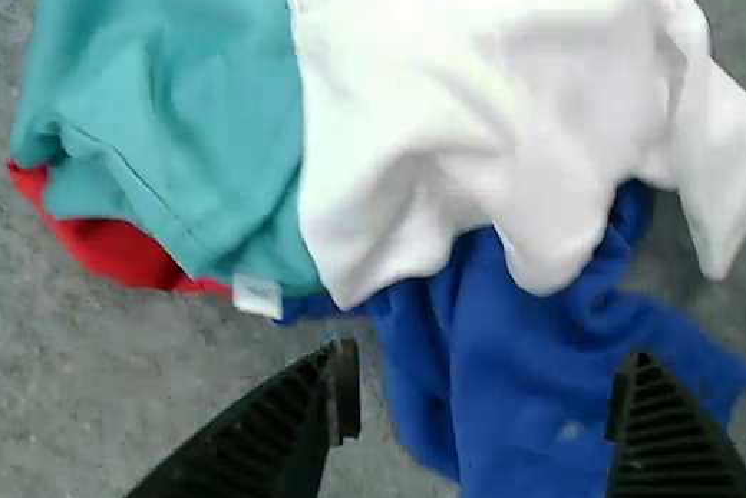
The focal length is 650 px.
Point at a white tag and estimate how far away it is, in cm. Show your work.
Pixel: (257, 294)
Edges: (233, 290), (281, 303)
Size in pixels = √((281 − 233)² + (303 − 290)²) = 50 px
True size ≈ 1.7 cm
Depth = focal length × true size ÷ size in pixels = 650 × 1.7 ÷ 50 = 22.1 cm
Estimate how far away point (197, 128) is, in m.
0.22
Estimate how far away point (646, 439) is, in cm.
9.9
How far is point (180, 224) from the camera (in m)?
0.21
